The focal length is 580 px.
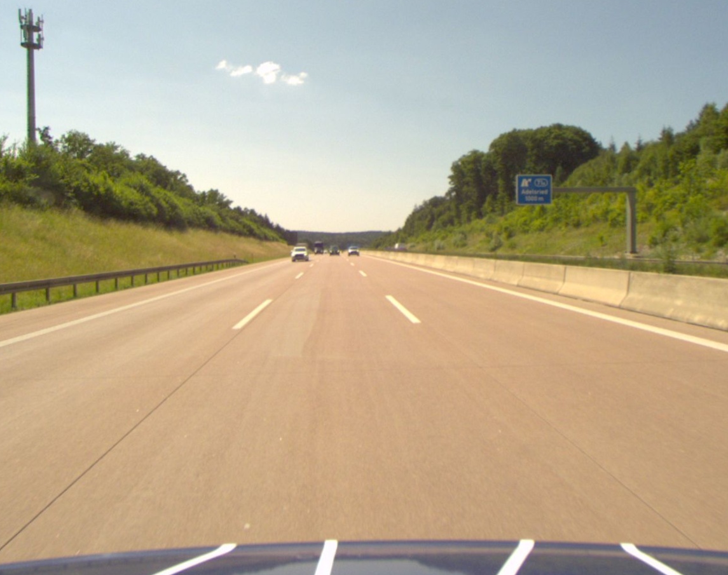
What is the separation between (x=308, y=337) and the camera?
34.9ft

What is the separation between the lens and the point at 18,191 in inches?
1374

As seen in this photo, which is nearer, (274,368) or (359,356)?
(274,368)

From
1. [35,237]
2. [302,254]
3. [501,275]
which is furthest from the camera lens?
[302,254]

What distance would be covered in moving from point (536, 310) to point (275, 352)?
7052mm

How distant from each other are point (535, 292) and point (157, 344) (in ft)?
39.1

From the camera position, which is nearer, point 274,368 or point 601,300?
point 274,368

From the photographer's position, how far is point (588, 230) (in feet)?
261

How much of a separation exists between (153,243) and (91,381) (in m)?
43.1

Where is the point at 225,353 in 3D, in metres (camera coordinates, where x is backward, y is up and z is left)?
(-9.05, -1.02, 2.22)

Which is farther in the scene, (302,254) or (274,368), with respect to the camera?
(302,254)

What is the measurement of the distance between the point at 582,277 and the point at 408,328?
6.19 meters

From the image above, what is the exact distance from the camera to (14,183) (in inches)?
1446

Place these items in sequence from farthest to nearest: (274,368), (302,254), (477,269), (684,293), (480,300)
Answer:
(302,254) > (477,269) > (480,300) > (684,293) > (274,368)

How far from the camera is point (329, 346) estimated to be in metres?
9.62

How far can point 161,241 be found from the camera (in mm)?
52300

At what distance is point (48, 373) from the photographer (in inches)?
312

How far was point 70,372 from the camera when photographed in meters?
7.96

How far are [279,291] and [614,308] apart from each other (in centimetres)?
1207

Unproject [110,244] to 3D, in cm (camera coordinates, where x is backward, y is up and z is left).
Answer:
(-3875, 300, 1763)

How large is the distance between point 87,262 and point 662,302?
1091 inches

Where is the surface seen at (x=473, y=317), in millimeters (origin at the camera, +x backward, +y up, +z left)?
(-12637, -630, -2294)

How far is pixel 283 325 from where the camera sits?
12153 mm
